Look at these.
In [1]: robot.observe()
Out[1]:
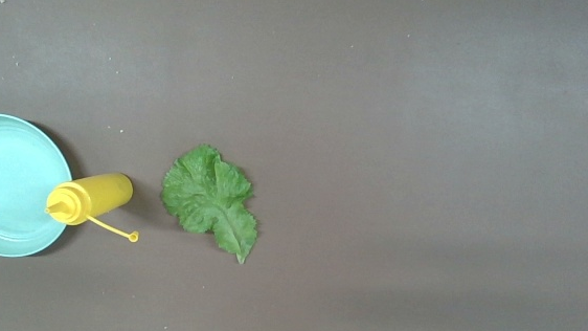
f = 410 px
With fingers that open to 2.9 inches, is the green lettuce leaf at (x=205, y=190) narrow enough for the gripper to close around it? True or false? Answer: False.
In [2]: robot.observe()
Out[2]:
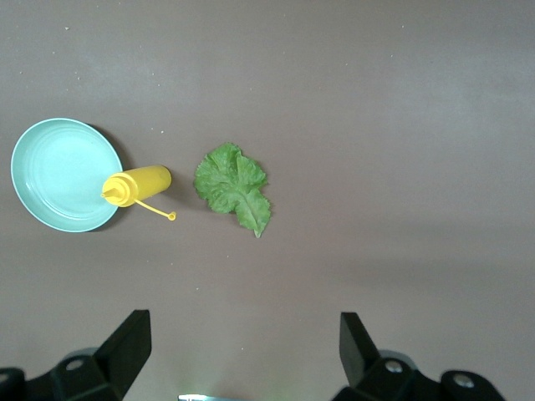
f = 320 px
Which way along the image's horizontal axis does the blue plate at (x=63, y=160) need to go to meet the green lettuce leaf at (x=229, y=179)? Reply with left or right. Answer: Right.
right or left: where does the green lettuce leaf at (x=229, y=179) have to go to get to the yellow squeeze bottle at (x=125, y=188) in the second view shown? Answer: Left.
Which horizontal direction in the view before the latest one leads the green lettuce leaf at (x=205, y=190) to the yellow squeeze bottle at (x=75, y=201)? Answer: Left.
